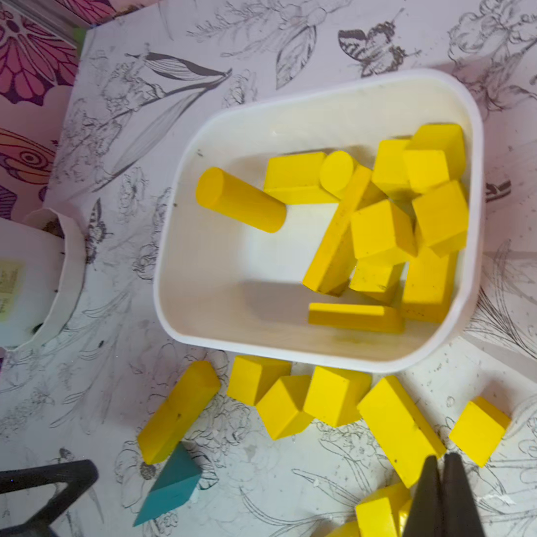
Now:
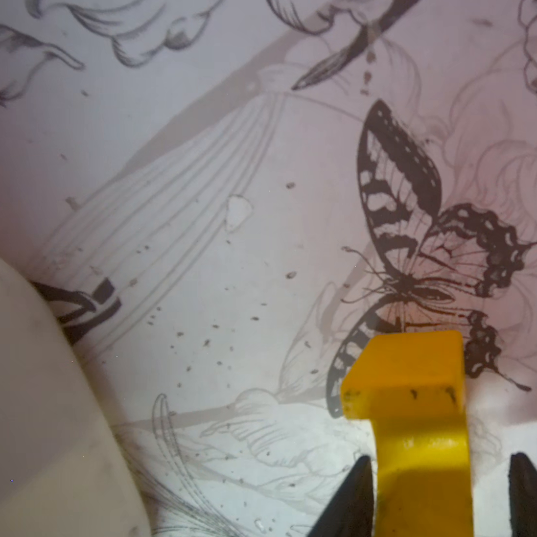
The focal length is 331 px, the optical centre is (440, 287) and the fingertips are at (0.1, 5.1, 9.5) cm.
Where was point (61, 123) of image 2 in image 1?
[522, 119]
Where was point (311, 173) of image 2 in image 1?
out of view
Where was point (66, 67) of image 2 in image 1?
[535, 100]
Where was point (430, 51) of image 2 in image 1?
out of view
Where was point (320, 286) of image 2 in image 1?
out of view
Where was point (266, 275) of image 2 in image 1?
out of view
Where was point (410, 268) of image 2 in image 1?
out of view
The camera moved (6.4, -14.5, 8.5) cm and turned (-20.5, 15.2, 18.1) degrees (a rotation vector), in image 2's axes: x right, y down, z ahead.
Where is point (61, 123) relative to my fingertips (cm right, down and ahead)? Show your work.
In image 1: (522, 119)
Lens distortion: small
Corrected for the turn = (522, 119) rotated by (20.5, -15.2, -18.1) degrees = (349, -78)
Shift in x = 349 - 61 = 288 px
Pixels from centre = 349 - 440 = -91 px
Depth = (focal length × move right - pixels from centre × move ahead) / shift = (331 × 6.4 - (-91) × 8.5) / 288 = (2118.4 - (-773.5)) / 288 = 2891.9 / 288 = 10.0 cm
Right of the camera ≈ -11.5 cm
Down from the camera ≈ -4.6 cm
Offset = (right, down, depth) - fingertips = (-11.5, -4.6, 10.0) - (0.1, 5.1, 9.5) = (-11.6, -9.7, 0.5) cm
If I closed now, would that point be between the fingertips? no
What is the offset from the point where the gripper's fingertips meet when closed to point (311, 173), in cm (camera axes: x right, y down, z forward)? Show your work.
In image 1: out of view, so can't triangulate
Estimated depth ≈ 9.4 cm
Right of the camera ≈ -3.7 cm
Down from the camera ≈ -3.0 cm
Offset = (right, down, depth) - fingertips = (-3.7, -3.0, 9.4) - (0.1, 5.1, 9.5) = (-3.8, -8.1, -0.1) cm
If I closed now, would that point be between the fingertips? no
